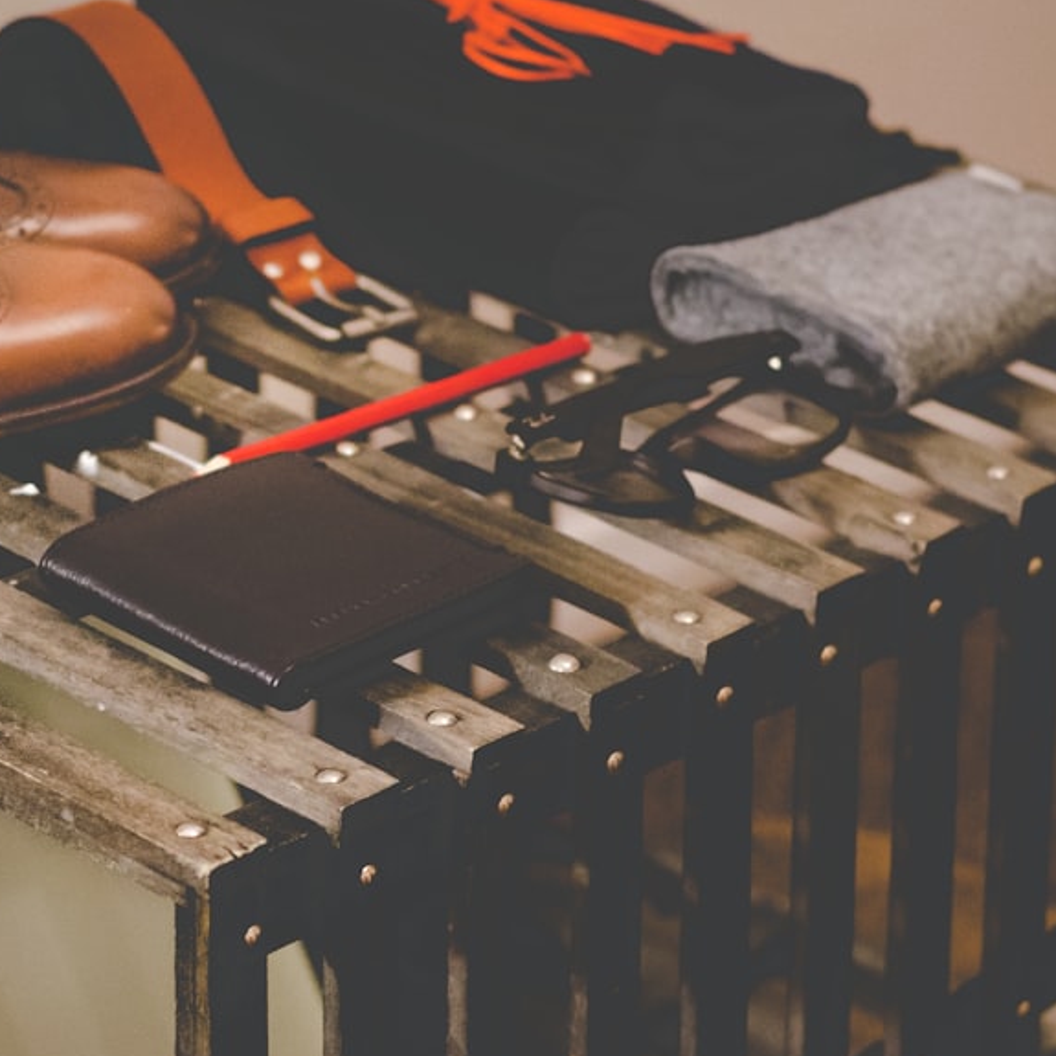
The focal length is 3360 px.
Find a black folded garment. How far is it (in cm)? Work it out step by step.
Pixel: (496, 107)
Opposite edges: (4, 78), (952, 158)
Size in the image = sqrt((952 - 4)^2 + (158 - 78)^2) = 951 px
Real size: about 29.3 cm
Distance from the camera = focal length * real size / size in the image = 3360 * 29.3 / 951 = 103.5 cm
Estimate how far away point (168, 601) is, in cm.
80.2
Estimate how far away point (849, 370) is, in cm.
94.4
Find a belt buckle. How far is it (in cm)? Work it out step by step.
Pixel: (348, 313)
Opposite edges: (274, 313), (417, 309)
Size in the image = sqrt((417 - 274)^2 + (313 - 309)^2) = 143 px
Real size: about 4.3 cm
Distance from the camera = focal length * real size / size in the image = 3360 * 4.3 / 143 = 101.0 cm
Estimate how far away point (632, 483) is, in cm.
88.9
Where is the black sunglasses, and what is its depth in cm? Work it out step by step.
Pixel: (676, 428)
Opposite edges: (500, 465), (842, 399)
Size in the image = sqrt((842 - 500)^2 + (465 - 399)^2) = 348 px
Real size: about 9.3 cm
Distance from the camera = focal length * real size / size in the image = 3360 * 9.3 / 348 = 89.8 cm
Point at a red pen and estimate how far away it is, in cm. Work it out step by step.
Pixel: (412, 401)
Opposite edges: (202, 467), (588, 342)
Size in the image = sqrt((588 - 202)^2 + (467 - 342)^2) = 406 px
Real size: about 11.2 cm
Distance from the camera = focal length * real size / size in the image = 3360 * 11.2 / 406 = 92.7 cm
